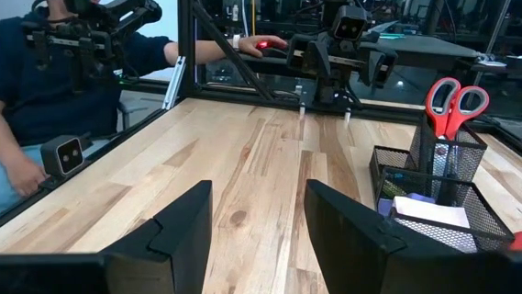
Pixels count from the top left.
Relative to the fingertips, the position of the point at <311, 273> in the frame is lower.
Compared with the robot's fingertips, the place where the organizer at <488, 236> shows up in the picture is lower.
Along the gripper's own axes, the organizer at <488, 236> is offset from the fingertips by 9 inches right, 5 inches down and 6 inches forward.
